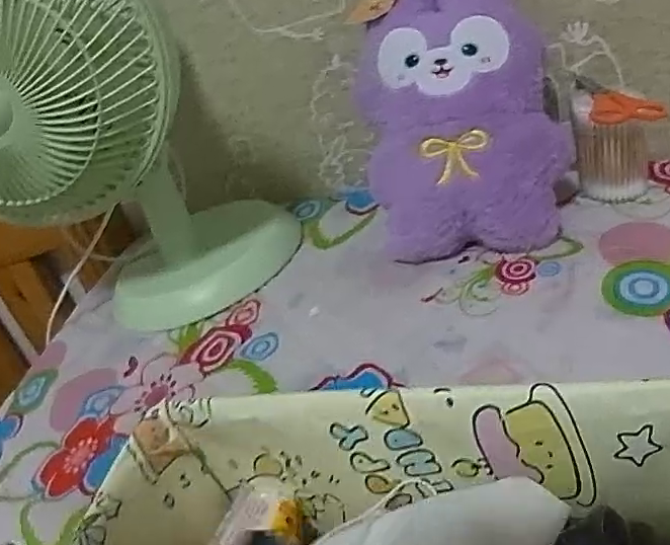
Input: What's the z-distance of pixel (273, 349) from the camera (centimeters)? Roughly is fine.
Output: about 39 cm
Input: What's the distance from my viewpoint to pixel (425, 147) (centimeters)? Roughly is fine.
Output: about 40 cm
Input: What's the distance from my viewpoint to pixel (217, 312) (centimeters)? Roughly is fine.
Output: about 46 cm
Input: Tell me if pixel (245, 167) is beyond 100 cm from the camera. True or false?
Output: false
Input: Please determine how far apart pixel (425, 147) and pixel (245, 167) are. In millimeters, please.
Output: about 240 mm
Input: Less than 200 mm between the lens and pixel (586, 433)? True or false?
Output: true
